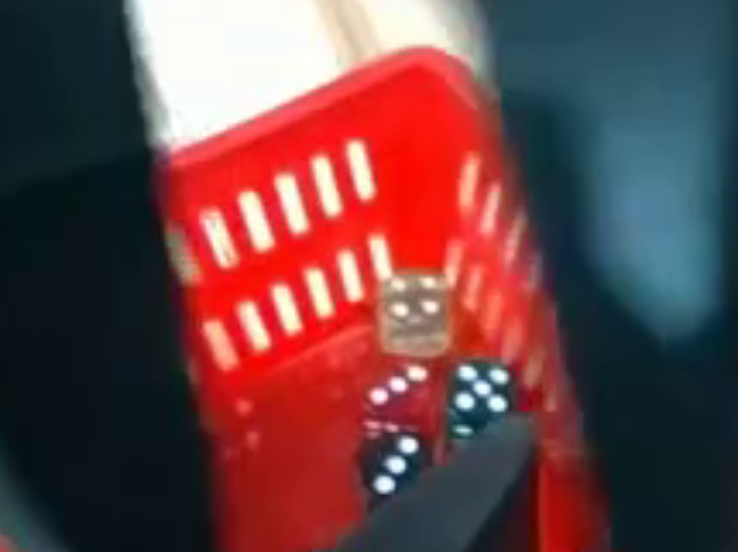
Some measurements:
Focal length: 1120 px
Operator: Which would the camera see as farther away: the spot at column 42, row 183 or the spot at column 420, row 36? Reply in plain English.
Robot: The farther one is the spot at column 420, row 36.
Operator: Which is farther from the spot the photo was taken from, the spot at column 104, row 330 or the spot at column 393, row 210? Reply in plain English.
Robot: The spot at column 393, row 210, it's more distant.
Operator: If you stretched a string from the spot at column 444, row 248 straight to the spot at column 420, row 36, how long would it be, in centimeters? Reply in plain English.
Robot: roughly 8.1 cm
Operator: From the camera's point of view, is the spot at column 42, row 378 or the spot at column 444, row 248 farther away? Reply in plain English.
Robot: The spot at column 444, row 248 is the farther one.
Operator: Please report the distance between the lens and the spot at column 77, row 286. Answer in centimeters. Reply in plain English.
Robot: About 11.3 cm from the camera.
Operator: Tell me the distance between the spot at column 104, row 330 and the spot at column 77, row 286. Answer in centimeters. Reply in plain English.
Robot: Around 0.5 cm, point to point.
